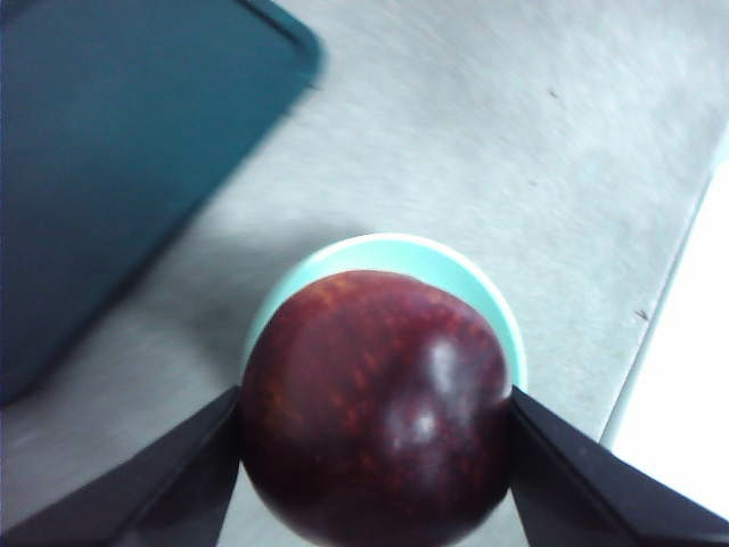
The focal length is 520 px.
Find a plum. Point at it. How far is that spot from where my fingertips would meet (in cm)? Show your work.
Where the fingertips would meet: at (377, 398), depth: about 12.3 cm
Plum: at (376, 411), depth: about 8.9 cm
Forward = object depth - fingertip depth = 8.9 - 12.3 = -3.4 cm
Right of the fingertips: about 0.0 cm
Down from the fingertips: about -0.6 cm
Straight-line distance = sqrt(forward^2 + right^2 + down^2) = sqrt((-3.4)^2 + 0.0^2 + (-0.6)^2) = 3.5 cm
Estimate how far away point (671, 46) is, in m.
0.404
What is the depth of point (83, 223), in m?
0.262
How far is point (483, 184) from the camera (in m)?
0.327
